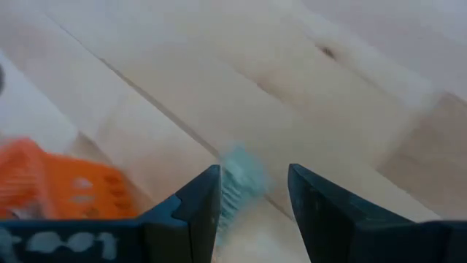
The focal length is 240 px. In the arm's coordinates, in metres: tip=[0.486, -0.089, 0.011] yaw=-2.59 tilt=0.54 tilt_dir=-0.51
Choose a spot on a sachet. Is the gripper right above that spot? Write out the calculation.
Sachet: at (236, 169)
Spot straight below the gripper: (260, 173)
Error right in the image ≈ -0.012 m
Error up in the image ≈ 0.002 m
Image right, in the arm's axes = (cos(yaw), sin(yaw)) = (cos(-2.59), sin(-2.59)) = (-0.852, -0.524)
Image up, in the arm's axes = (-sin(yaw), cos(yaw)) = (0.524, -0.852)
Move = error right × image right + error up × image up = -0.012 × (-0.852, -0.524) + 0.002 × (0.524, -0.852) = (0.011, 0.005) m
Goal = tip + move = (0.486, -0.089) + (0.011, 0.005) = (0.497, -0.084) m
Distance to move = √(0.011² + 0.005²) = 0.012 m
Lined up (within 0.02 m)? 0.012 < 0.02, so yes
